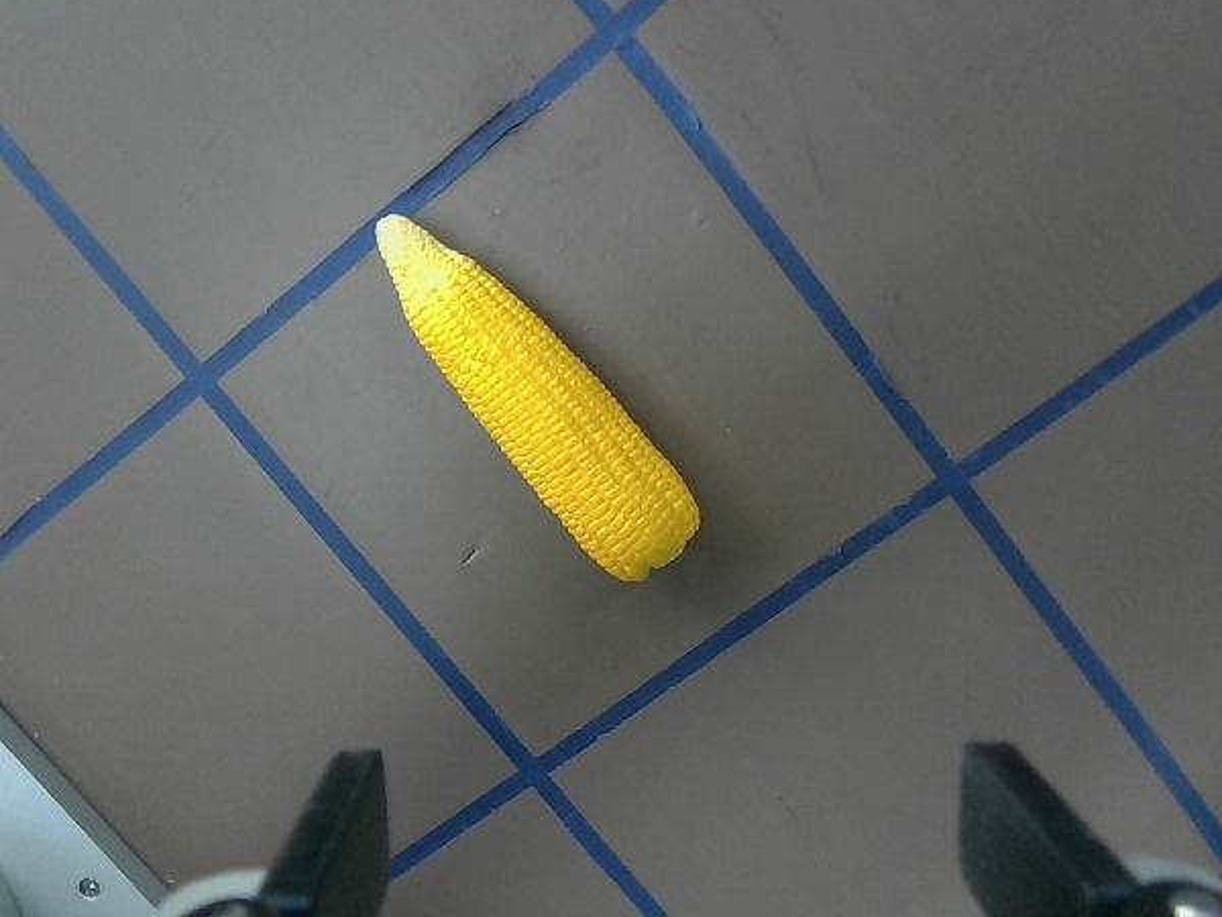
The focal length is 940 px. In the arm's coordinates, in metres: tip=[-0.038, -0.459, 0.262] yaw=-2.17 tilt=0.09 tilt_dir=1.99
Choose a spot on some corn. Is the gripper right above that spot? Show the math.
Corn: at (557, 422)
Where the gripper would land: (648, 473)
Error right in the picture ≈ -0.036 m
Error up in the picture ≈ 0.023 m
Picture right, in the arm's axes = (cos(yaw), sin(yaw)) = (cos(-2.17), sin(-2.17)) = (-0.564, -0.826)
Picture up, in the arm's axes = (-sin(yaw), cos(yaw)) = (0.826, -0.564)
Move = error right × picture right + error up × picture up = -0.036 × (-0.564, -0.826) + 0.023 × (0.826, -0.564) = (0.039, 0.017) m
New position = tip + move = (-0.038, -0.459) + (0.039, 0.017) = (0.001, -0.442) m
Distance to move = √(0.039² + 0.017²) = 0.043 m
Lined up (within 0.02 m)? 0.043 ≥ 0.02, so no
